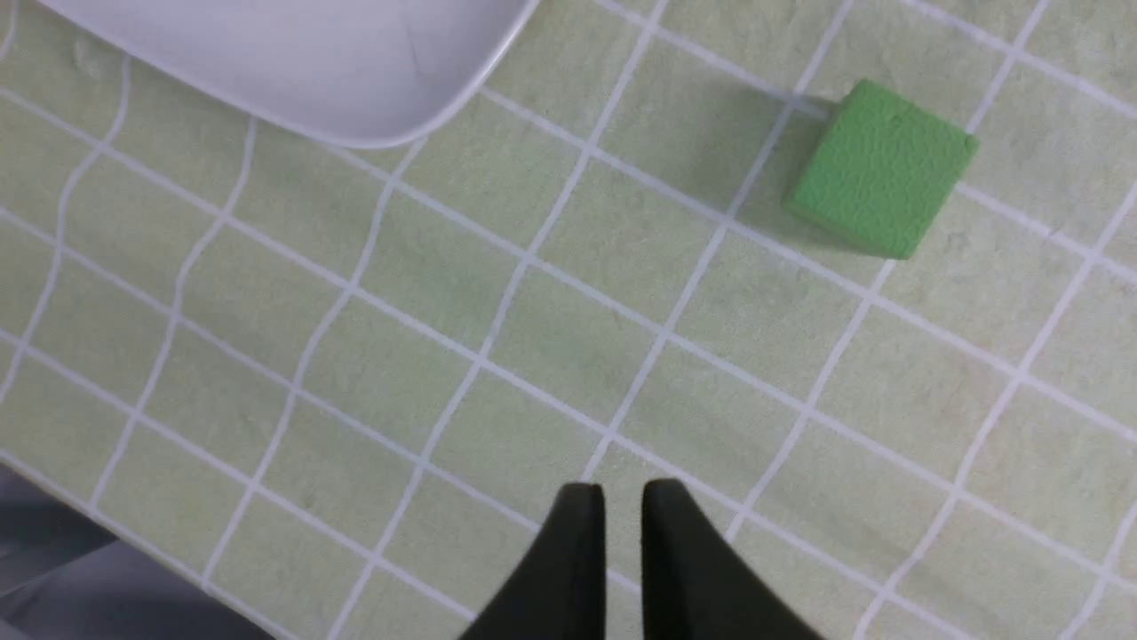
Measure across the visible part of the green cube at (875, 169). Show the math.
True size ≈ 3.6 cm
Endpoints: (821, 137), (941, 208)
Apparent size = √((941 − 821)² + (208 − 137)²) = 139 px
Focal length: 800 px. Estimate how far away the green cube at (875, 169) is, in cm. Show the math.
Depth = focal length × true size / apparent size = 800 × 3.6 / 139 = 20.7 cm
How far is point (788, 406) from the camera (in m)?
0.251
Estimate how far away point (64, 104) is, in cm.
27.5
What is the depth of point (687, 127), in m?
0.251
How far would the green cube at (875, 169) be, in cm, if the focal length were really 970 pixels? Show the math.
Depth = focal length × true size / apparent size = 970 × 3.6 / 139 = 25.1 cm
